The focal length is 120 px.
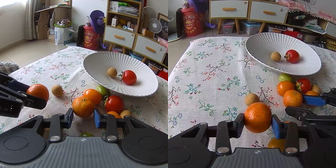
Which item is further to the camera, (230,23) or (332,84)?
(230,23)

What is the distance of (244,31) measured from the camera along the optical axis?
1204 millimetres

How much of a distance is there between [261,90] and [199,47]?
24.8 centimetres

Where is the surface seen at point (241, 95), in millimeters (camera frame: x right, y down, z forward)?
(-21, 23, 223)

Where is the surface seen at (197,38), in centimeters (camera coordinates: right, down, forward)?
(-57.4, -48.6, 105.9)

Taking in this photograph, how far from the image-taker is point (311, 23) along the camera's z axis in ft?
3.515

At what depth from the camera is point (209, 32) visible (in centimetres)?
114.3

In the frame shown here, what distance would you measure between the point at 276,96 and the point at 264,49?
15.3 centimetres

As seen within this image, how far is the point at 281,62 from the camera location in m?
0.303

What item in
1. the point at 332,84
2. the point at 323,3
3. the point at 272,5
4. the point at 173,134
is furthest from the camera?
the point at 323,3

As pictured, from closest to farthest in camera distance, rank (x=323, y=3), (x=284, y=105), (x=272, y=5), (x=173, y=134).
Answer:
(x=173, y=134) → (x=284, y=105) → (x=272, y=5) → (x=323, y=3)

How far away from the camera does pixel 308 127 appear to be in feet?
0.288

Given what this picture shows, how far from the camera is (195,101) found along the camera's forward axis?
0.664ft

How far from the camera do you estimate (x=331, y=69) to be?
0.338 metres

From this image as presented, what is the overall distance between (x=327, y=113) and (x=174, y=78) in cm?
36.1

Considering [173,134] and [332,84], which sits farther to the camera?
[332,84]

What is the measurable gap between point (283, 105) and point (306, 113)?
71 millimetres

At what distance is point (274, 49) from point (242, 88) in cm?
17.4

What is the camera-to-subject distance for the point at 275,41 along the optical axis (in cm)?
34.7

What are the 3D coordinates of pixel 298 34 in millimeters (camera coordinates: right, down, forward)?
(515, -572, 1148)

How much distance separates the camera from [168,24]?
1.038 meters

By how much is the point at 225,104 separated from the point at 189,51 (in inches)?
9.22

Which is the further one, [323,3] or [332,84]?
[323,3]
